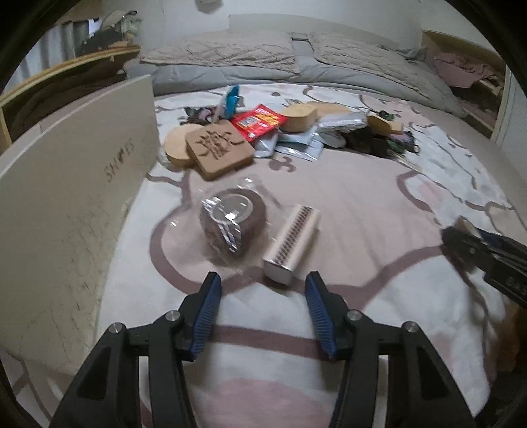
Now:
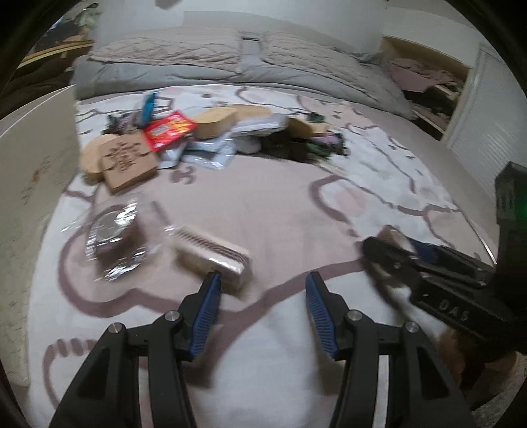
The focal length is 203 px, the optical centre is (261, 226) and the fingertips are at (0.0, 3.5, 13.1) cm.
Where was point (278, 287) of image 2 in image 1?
[392, 264]
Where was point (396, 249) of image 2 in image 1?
[469, 237]
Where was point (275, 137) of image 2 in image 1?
[359, 133]
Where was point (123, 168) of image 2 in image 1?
[218, 154]
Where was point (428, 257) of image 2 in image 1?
[494, 244]
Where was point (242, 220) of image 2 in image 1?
[350, 206]
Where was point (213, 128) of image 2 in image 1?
[303, 122]
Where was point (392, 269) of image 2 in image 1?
[468, 254]
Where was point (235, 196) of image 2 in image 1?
[338, 185]
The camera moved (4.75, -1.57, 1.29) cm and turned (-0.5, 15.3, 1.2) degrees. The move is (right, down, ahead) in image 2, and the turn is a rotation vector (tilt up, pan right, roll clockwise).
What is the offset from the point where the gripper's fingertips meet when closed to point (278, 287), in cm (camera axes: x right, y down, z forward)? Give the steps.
Match in image 1: (392, 264)
Lens distortion: too large to triangulate
Depth ≈ 13.2 cm
Right of the camera ≈ 1.2 cm
Down from the camera ≈ 4.1 cm
Offset = (right, down, depth) − fingertips = (1.2, 4.1, 13.2) − (0.0, 3.5, 13.1) = (1.2, 0.6, 0.1) cm
Would closing now pinch that exact spot? yes
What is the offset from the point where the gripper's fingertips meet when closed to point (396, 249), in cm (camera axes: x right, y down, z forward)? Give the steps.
Match in image 1: (469, 237)
Lens distortion: too large to triangulate
Depth ≈ 12.4 cm
Right of the camera ≈ 9.8 cm
Down from the camera ≈ 1.7 cm
Offset = (right, down, depth) − fingertips = (9.8, 1.7, 12.4) − (0.0, 3.5, 13.1) = (9.8, -1.8, -0.7) cm
Would closing now pinch that exact spot? no
